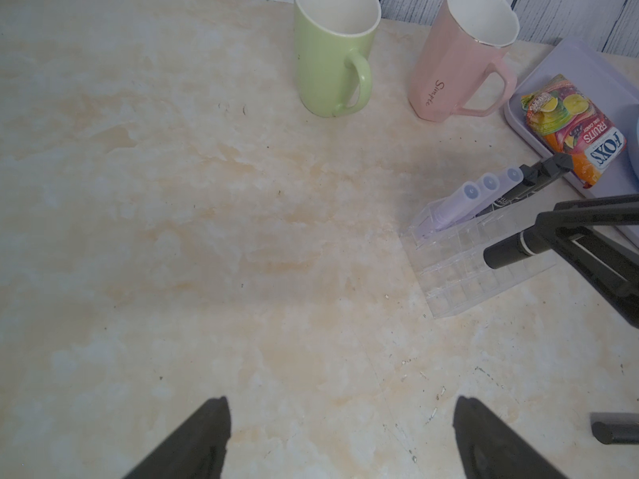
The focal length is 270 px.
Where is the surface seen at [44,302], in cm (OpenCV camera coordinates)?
(-22.6, 4.9, 23.3)

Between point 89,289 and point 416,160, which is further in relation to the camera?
point 416,160

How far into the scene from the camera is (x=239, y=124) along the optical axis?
31.7 centimetres

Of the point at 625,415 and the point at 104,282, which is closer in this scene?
the point at 104,282

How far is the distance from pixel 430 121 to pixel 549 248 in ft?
0.80

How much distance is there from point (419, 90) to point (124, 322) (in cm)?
38.5

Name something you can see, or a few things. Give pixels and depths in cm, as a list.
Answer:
- seventh (511, 250): 19.9 cm
- pink mug (456, 62): 27.5 cm
- lilac tray (597, 71): 44.6 cm
- bright packet (576, 128): 34.9 cm

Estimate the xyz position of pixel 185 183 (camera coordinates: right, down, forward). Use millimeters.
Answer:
(-135, -52, 284)

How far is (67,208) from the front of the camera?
0.26m

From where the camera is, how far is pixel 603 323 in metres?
0.30

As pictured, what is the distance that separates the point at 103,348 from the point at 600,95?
2.413 ft

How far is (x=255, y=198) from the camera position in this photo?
11.40 inches

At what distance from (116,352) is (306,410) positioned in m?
0.17

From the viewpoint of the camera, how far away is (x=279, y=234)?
0.28m

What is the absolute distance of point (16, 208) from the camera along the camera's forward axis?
254 millimetres

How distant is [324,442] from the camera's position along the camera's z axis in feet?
0.73

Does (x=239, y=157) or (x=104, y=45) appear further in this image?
(x=104, y=45)

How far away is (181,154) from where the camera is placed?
0.29 meters
